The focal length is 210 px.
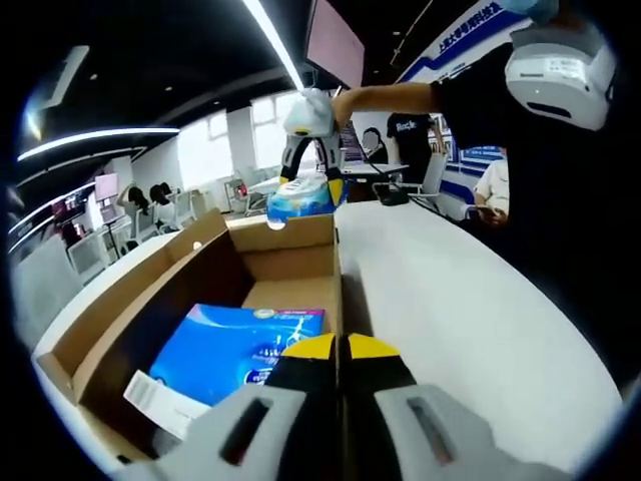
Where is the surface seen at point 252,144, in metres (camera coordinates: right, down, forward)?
(-1.541, -1.943, 3.647)

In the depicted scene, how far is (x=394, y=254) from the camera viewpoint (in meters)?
0.33

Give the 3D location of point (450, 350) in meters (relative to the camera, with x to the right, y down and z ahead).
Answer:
(0.101, 0.090, 0.142)

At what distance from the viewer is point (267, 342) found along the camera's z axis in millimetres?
130

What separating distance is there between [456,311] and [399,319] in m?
0.06

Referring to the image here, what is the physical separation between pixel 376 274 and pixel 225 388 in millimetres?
237

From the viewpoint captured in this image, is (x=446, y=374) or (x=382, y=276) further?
(x=382, y=276)

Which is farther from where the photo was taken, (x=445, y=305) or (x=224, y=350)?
(x=445, y=305)

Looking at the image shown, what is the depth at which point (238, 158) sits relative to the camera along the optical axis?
3712 mm

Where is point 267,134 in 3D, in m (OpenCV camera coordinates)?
(-1.233, -2.119, 3.613)

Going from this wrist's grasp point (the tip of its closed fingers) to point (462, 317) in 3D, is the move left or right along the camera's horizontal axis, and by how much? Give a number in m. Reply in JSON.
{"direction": "right", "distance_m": 0.131}

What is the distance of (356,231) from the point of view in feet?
1.53

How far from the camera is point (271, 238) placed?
283 millimetres

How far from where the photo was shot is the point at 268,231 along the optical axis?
27.9 cm

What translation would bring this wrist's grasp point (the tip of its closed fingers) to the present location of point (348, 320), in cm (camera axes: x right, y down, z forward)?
(2.1, 3.2, 9.3)

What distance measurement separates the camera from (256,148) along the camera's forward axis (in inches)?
144.98

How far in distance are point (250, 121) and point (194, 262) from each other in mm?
4321

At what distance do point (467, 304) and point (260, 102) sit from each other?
14.854 feet

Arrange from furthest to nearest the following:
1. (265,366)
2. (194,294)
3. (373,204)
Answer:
(373,204), (194,294), (265,366)

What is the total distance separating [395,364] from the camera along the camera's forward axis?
0.08m

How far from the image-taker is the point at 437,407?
0.146 feet

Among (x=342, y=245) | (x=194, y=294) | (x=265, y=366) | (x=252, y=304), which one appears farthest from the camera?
(x=342, y=245)

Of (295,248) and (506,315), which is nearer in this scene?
(506,315)

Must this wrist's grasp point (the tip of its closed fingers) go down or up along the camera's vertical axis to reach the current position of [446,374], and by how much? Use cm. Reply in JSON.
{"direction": "down", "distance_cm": 5.0}

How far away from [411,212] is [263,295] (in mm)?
388

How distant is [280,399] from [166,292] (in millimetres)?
175

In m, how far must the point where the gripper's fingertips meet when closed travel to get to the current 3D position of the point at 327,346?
0.03
